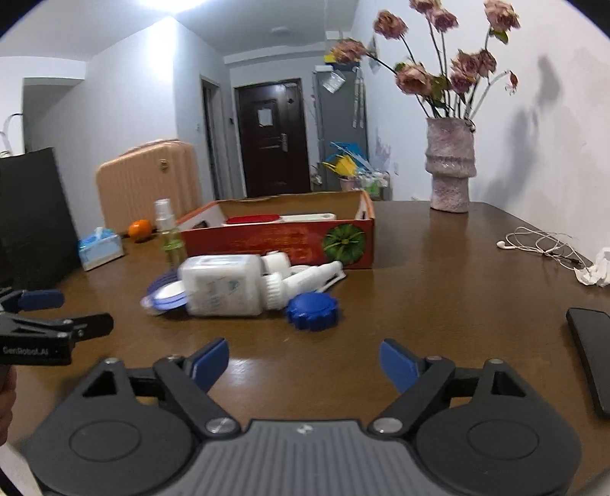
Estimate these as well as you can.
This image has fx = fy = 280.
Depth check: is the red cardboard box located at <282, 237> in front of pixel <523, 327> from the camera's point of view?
no
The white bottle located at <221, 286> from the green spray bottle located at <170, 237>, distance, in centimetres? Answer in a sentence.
The green spray bottle located at <170, 237> lies at a distance from the white bottle located at <221, 286> of about 13 cm.
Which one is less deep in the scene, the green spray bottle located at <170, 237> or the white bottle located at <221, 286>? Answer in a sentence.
Of the white bottle located at <221, 286> and the green spray bottle located at <170, 237>, the one nearer the lens is the white bottle.
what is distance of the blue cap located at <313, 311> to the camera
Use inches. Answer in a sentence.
The depth of the blue cap located at <313, 311> is 11 in.
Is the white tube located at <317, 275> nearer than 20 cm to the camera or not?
no
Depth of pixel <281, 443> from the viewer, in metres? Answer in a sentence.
Seen from the camera, pixel <281, 443> lies at a depth of 0.05 m.
